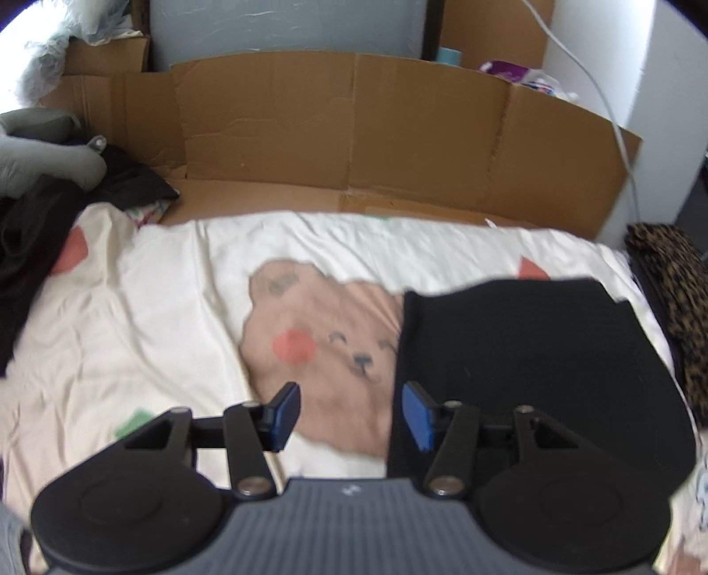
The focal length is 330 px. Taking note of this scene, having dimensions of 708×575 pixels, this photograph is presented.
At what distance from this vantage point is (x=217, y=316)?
26.6cm

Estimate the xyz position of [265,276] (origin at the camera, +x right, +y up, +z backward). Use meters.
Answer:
(-0.085, 0.034, -0.316)

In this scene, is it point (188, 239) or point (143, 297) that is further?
point (188, 239)

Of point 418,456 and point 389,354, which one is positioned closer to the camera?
point 418,456

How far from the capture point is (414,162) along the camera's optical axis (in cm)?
43.3

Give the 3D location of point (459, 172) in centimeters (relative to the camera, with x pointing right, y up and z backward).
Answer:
(15.9, 20.4, -42.8)

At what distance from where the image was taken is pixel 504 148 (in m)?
0.38

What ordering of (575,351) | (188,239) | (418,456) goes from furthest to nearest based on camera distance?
(188,239), (575,351), (418,456)

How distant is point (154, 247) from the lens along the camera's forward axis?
1.087ft

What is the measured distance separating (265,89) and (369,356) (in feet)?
1.32

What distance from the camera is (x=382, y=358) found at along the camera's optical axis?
0.877 feet

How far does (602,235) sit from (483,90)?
328 millimetres

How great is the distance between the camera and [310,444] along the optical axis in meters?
0.22

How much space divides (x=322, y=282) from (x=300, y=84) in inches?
11.78

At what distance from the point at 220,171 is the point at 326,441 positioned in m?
0.48

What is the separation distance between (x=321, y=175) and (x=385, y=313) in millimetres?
290

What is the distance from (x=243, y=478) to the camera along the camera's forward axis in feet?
0.20

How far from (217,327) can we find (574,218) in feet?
1.75

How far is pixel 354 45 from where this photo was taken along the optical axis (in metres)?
0.35

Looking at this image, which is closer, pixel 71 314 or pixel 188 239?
pixel 71 314

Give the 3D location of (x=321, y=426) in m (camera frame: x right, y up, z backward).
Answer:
(-0.021, -0.084, -0.227)

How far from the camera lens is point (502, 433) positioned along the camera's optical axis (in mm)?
85

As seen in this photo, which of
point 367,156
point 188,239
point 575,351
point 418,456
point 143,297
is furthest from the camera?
point 367,156
